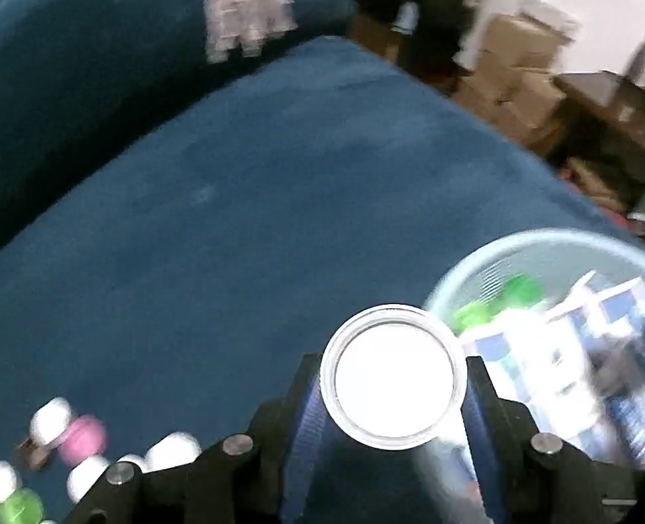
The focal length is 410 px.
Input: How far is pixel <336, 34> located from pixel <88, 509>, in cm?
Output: About 80.7 centimeters, straight-line.
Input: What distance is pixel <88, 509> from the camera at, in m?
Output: Roughly 0.058 meters from the viewpoint.
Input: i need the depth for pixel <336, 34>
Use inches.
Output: Roughly 27.7 inches.
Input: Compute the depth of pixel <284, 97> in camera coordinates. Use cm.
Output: Roughly 52.6 centimeters.
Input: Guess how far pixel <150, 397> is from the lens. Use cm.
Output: I'd estimate 26.8 centimeters.
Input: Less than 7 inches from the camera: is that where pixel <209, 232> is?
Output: No
